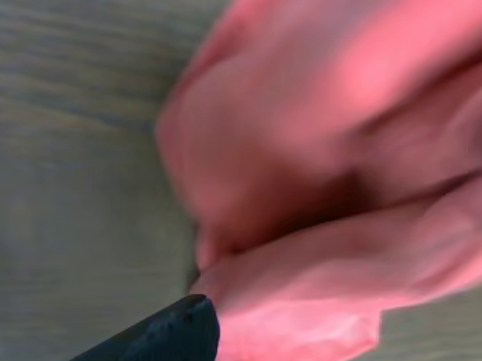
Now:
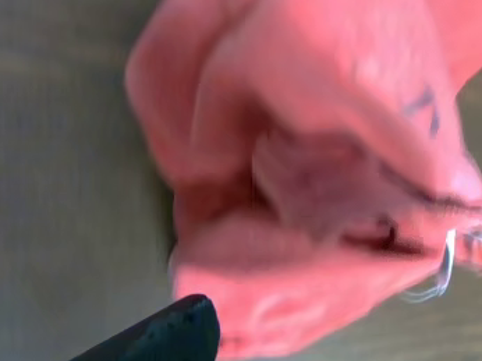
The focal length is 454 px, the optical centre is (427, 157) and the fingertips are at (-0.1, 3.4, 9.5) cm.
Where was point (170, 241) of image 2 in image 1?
[191, 277]
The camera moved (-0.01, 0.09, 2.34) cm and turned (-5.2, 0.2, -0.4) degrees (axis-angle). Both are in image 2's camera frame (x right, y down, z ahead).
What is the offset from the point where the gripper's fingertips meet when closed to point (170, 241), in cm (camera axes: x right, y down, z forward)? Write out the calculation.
Same point in image 1: (191, 277)
Lens distortion: small
Corrected for the turn = (191, 277) rotated by (5.2, -0.2, 0.4) degrees = (193, 232)
Shift in x = 193 - 170 = 23 px
Pixels from centre = 193 - 427 = -234 px
Depth = (focal length * move right - pixels from centre * move ahead) / shift = (454 * (-0.01) - (-234) * 2.34) / 23 = (-4.54 - (-547.56)) / 23 = 543.02 / 23 = 23.6 cm
Right of the camera = (x - centre x) * depth / focal length = (170 - 427) * 23.6 / 454 = -13.4 cm
Down from the camera = (y - centre y) * depth / focal length = (241 - 157) * 23.6 / 454 = 4.4 cm
Offset = (right, down, depth) - fingertips = (-13.4, 4.4, 23.6) - (-0.1, 3.4, 9.5) = (-13.3, 1.0, 14.1) cm
Is that point where the fingertips would close? no
